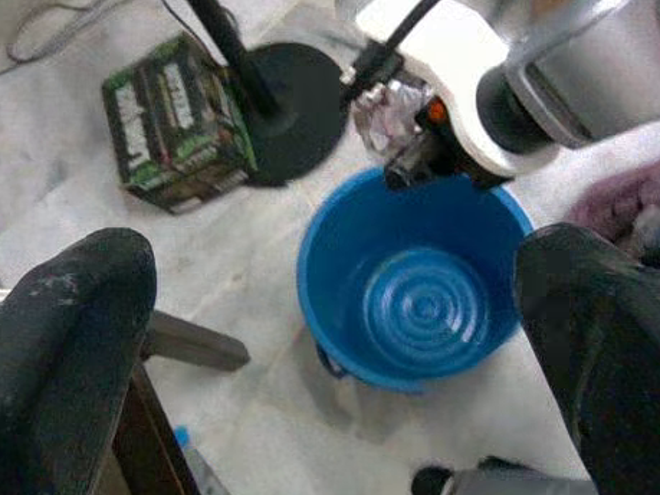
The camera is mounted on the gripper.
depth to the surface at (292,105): 99.6 centimeters
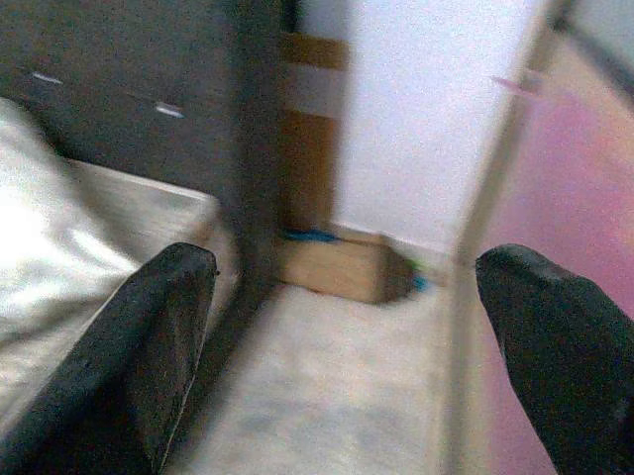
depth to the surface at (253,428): 82.0 centimeters
